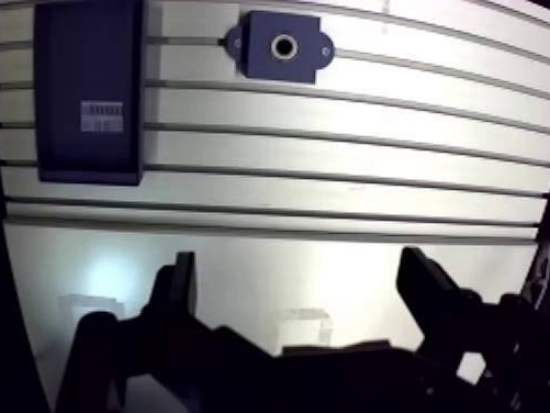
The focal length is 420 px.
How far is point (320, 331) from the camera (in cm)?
58.2
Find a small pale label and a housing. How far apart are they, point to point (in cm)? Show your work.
Small pale label: pixel (101, 114), depth ≈ 46.1 cm
Housing: pixel (283, 46), depth ≈ 42.3 cm
Offset across the image ≈ 21.4 cm
Depth offset = 46.1 − 42.3 = 3.8 cm
Straight-line distance = √(offset across the image² + depth offset²) = √(21.4² + 3.8²) = 21.7 cm
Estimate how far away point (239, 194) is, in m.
0.511
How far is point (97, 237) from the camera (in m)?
0.520
